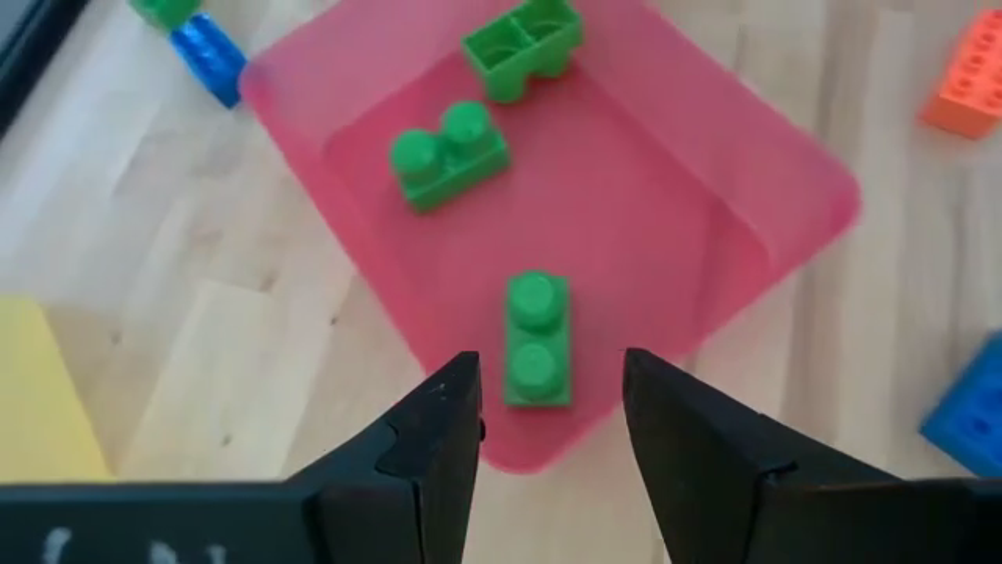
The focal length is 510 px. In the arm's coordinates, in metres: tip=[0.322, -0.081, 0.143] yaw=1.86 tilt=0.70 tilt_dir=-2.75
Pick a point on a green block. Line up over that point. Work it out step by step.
Green block: at (536, 340)
Where the gripper would land: (553, 429)
Offset right in the image ≈ -0.007 m
Offset up in the image ≈ 0.036 m
Image right, in the arm's axes = (cos(yaw), sin(yaw)) = (cos(1.86), sin(1.86)) = (-0.285, 0.958)
Image up, in the arm's axes = (-sin(yaw), cos(yaw)) = (-0.958, -0.285)
Move = offset right × image right + offset up × image up = -0.007 × (-0.285, 0.958) + 0.036 × (-0.958, -0.285) = (-0.032, -0.017) m
New position = tip + move = (0.322, -0.081) + (-0.032, -0.017) = (0.290, -0.098) m
Length of the move = √((-0.032)² + (-0.017)²) = 0.036 m
Lined up before moving (within 0.02 m)? 0.036 ≥ 0.02, so no
